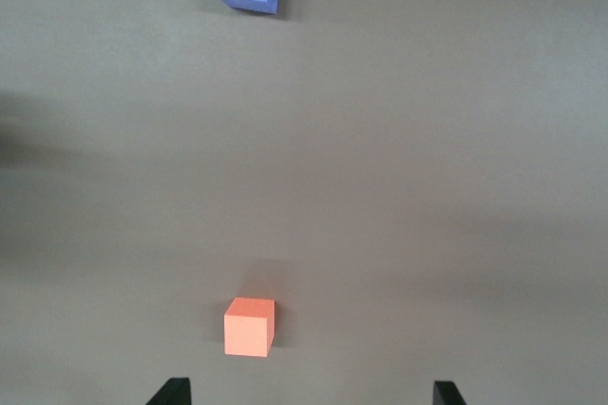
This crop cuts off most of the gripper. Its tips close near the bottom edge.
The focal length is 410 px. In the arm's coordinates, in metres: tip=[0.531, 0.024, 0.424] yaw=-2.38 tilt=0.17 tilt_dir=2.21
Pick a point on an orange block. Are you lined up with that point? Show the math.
Orange block: pixel (249, 317)
Going straight down, the gripper lands at: (337, 194)
Error right in the picture ≈ -0.126 m
Error up in the picture ≈ -0.164 m
Picture right, in the arm's axes = (cos(yaw), sin(yaw)) = (cos(-2.38), sin(-2.38)) = (-0.724, -0.690)
Picture up, in the arm's axes = (-sin(yaw), cos(yaw)) = (0.690, -0.724)
Move = error right * picture right + error up * picture up = -0.126 * (-0.724, -0.690) + (-0.164) * (0.690, -0.724) = (-0.022, 0.206) m
Goal = tip + move = (0.531, 0.024) + (-0.022, 0.206) = (0.509, 0.230) m
Length of the move = sqrt((-0.022)^2 + 0.206^2) = 0.207 m
Lined up (within 0.02 m)? 0.207 >= 0.02, so no
